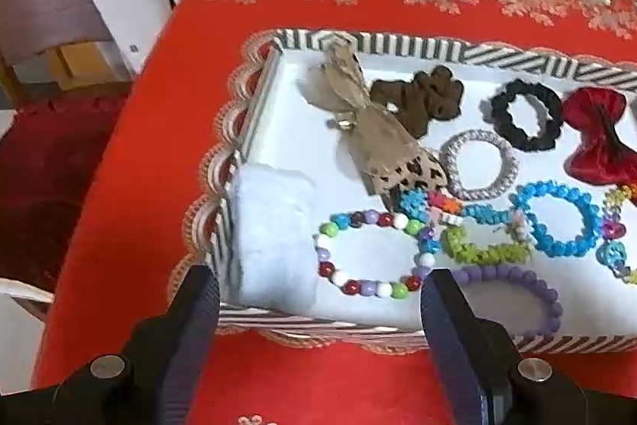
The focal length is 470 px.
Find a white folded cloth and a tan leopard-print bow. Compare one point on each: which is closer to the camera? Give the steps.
White folded cloth: pixel (271, 238), depth ≈ 24.4 cm
Tan leopard-print bow: pixel (377, 136), depth ≈ 29.7 cm
Depths: 24.4 < 29.7
Answer: white folded cloth
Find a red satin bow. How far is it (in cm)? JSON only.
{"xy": [608, 143], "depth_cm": 30.6}
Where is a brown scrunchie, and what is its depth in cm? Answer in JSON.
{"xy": [418, 98], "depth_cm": 33.5}
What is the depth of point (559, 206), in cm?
29.3
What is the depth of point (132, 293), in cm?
26.8
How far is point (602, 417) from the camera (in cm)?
6.5
